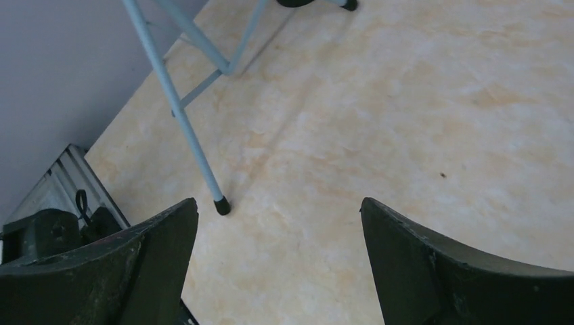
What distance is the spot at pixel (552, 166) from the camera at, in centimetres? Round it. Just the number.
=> 30
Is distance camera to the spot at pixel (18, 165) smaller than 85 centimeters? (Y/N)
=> Y
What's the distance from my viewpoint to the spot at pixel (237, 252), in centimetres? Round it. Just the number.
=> 40
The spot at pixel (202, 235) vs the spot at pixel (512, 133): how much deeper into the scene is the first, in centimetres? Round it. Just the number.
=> 11
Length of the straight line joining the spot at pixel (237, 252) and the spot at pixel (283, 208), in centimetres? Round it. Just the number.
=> 9
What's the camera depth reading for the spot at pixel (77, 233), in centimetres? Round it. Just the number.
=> 39
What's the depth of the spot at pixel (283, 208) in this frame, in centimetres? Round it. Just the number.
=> 40
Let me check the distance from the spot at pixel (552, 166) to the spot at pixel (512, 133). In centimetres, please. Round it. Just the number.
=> 5
